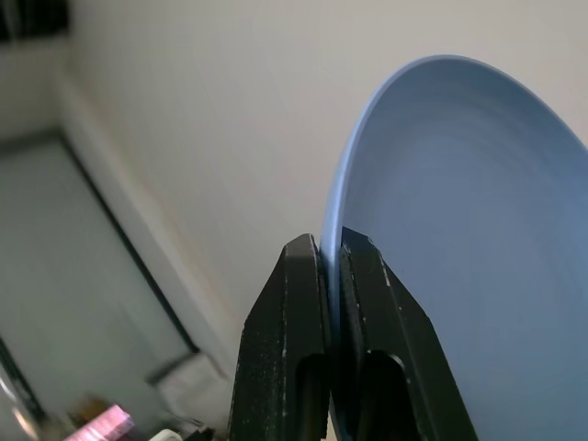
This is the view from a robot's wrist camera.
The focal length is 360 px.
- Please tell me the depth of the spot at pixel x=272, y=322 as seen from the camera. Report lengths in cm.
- 6.5 cm
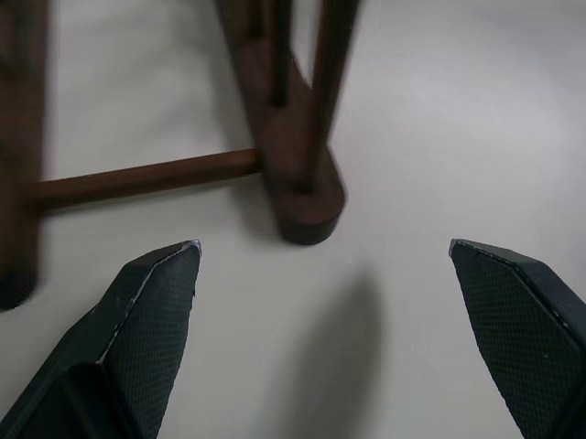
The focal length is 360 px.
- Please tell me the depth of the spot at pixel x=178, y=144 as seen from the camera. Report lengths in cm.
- 15.0 cm
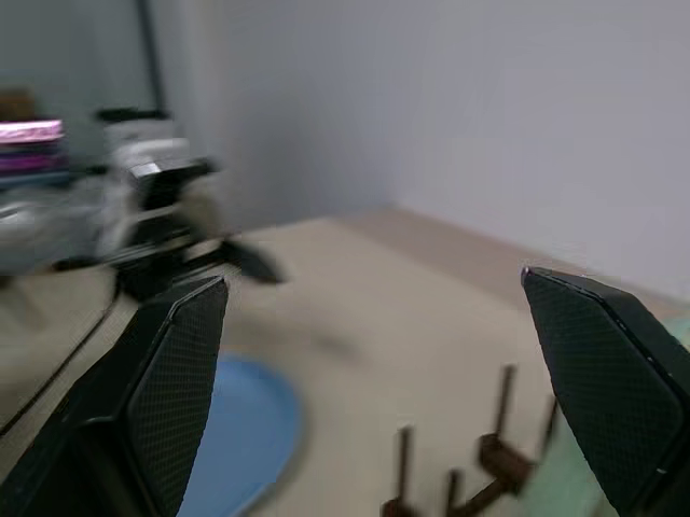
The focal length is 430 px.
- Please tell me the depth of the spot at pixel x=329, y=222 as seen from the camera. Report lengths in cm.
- 91.4 cm
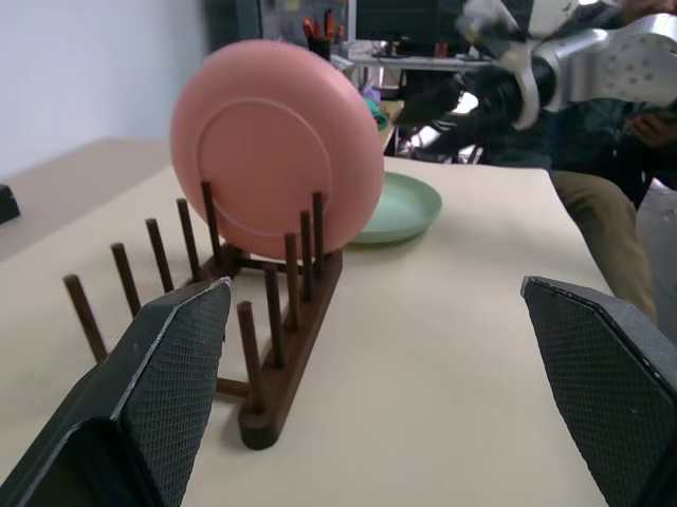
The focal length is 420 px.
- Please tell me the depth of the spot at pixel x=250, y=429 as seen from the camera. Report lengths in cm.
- 23.6 cm
